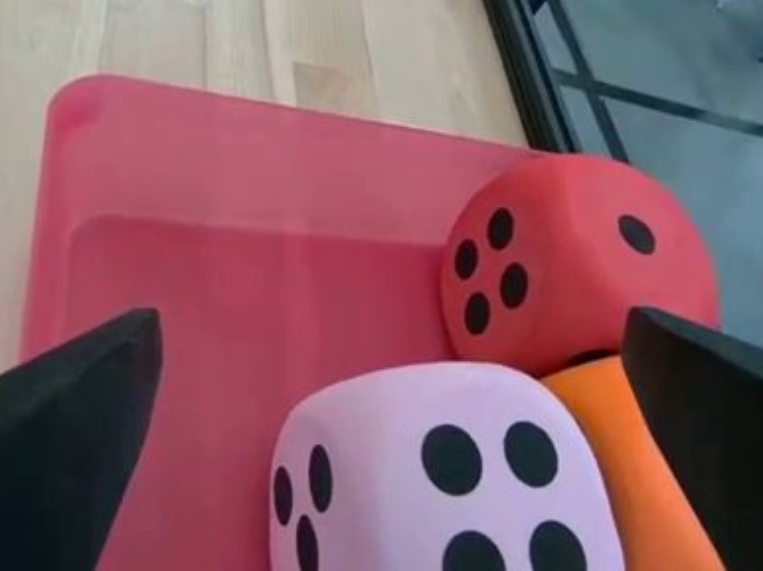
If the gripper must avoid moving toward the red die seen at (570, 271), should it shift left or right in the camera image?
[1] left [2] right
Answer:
1
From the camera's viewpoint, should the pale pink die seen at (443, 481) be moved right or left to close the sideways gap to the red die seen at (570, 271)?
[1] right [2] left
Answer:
1
